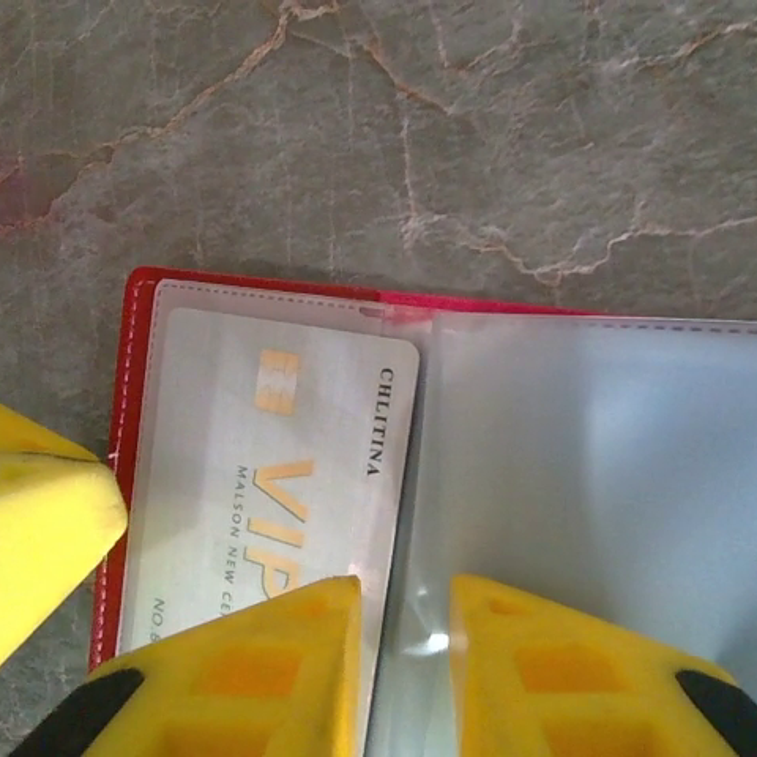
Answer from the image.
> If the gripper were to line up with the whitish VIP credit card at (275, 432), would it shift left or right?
left
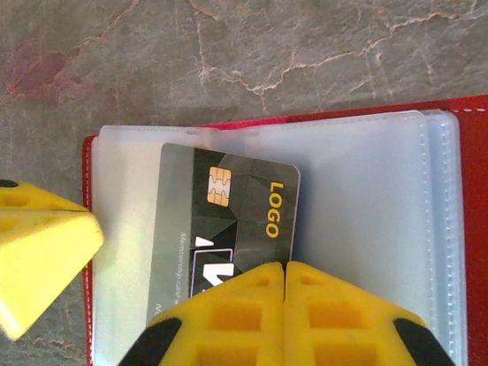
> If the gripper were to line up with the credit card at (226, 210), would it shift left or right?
left
